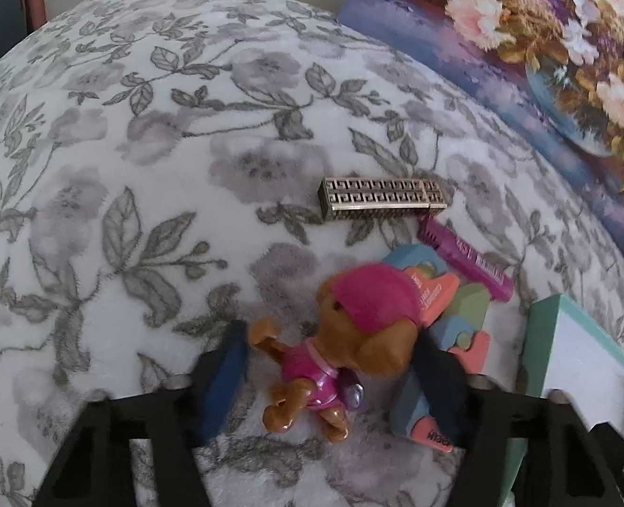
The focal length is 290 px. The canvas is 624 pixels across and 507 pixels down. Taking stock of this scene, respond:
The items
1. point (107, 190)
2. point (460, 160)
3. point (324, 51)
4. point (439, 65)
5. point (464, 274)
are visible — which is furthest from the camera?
point (439, 65)

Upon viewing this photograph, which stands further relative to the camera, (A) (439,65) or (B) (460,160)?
(A) (439,65)

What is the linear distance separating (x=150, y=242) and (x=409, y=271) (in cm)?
13.5

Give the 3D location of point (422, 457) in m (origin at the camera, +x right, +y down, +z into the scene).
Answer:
(0.059, 0.112, 0.121)

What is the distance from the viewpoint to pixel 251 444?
11.1cm

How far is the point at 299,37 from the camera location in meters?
0.245

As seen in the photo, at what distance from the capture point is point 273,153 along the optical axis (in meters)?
0.169

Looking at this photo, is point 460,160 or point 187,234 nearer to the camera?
point 187,234

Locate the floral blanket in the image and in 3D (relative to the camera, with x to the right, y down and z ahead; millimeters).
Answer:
[138, 163], at (-109, -56, 152)

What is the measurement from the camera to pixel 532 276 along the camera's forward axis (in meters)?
0.187

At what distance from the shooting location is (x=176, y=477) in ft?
0.137

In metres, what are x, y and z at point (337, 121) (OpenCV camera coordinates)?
(0.018, -0.097, 0.198)

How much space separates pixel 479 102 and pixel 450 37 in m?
0.090

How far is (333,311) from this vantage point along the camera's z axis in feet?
0.322

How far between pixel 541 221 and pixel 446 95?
0.555ft

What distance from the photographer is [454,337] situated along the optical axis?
0.133 metres

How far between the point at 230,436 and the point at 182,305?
0.066m

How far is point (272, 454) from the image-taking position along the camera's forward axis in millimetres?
111
